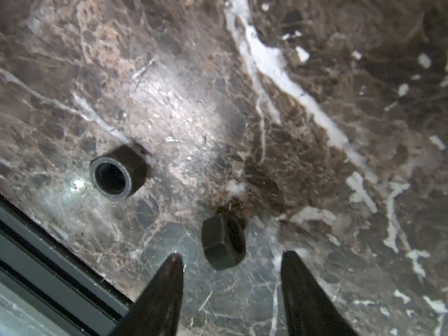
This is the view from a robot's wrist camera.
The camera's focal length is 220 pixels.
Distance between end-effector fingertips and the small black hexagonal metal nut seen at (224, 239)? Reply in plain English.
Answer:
The small black hexagonal metal nut seen at (224, 239) lies roughly 1.4 cm from the fingertips.
